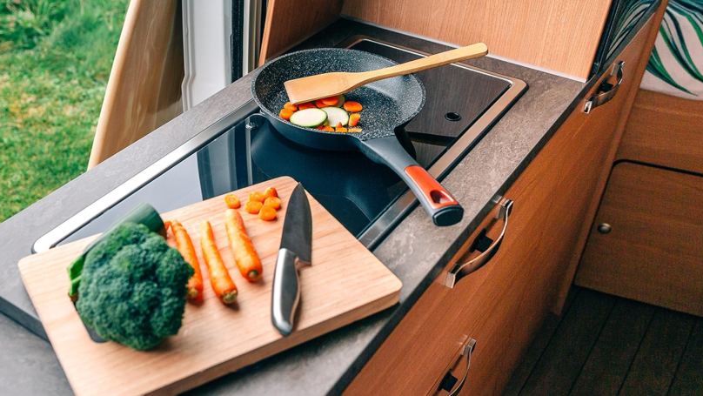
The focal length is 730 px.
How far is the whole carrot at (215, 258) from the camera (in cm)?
75.8
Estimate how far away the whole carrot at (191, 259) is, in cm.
78.6
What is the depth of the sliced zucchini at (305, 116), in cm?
103.2
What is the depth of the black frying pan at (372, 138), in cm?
108.3
